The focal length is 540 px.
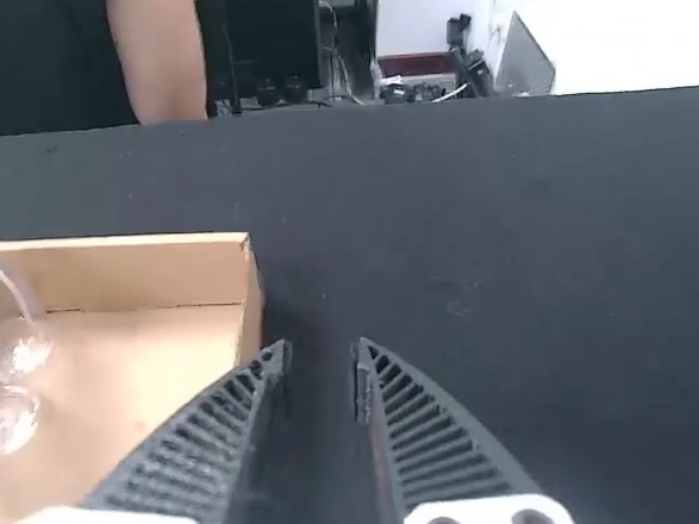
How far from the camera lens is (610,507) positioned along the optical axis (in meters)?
0.211

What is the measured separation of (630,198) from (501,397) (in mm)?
145

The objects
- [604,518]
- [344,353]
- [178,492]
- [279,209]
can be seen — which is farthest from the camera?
[279,209]

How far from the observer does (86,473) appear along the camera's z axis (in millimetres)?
225

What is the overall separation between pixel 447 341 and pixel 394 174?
0.375 ft

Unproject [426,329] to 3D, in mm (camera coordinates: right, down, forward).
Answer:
(37, 33, 262)

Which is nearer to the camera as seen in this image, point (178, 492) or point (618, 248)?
point (178, 492)

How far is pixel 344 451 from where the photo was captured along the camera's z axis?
9.01 inches

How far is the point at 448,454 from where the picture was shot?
0.094m

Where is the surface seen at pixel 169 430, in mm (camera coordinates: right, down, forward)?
(-32, 30, 97)

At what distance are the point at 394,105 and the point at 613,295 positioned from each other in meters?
0.184

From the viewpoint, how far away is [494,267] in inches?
11.07

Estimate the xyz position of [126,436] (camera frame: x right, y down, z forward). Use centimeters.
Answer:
(-9.7, 7.6, 23.3)

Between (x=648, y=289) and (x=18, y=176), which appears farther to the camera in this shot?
(x=18, y=176)

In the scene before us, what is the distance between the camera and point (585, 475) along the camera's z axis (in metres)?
0.219

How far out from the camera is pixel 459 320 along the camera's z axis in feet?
0.866

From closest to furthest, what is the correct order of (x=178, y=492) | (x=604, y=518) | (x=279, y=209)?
(x=178, y=492), (x=604, y=518), (x=279, y=209)

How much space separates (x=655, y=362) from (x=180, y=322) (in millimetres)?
224

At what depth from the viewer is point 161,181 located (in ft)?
1.088

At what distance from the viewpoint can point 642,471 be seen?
0.219 meters

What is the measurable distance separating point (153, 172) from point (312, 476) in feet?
0.702

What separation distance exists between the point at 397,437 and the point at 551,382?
167 millimetres

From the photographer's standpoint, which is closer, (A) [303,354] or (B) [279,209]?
(A) [303,354]
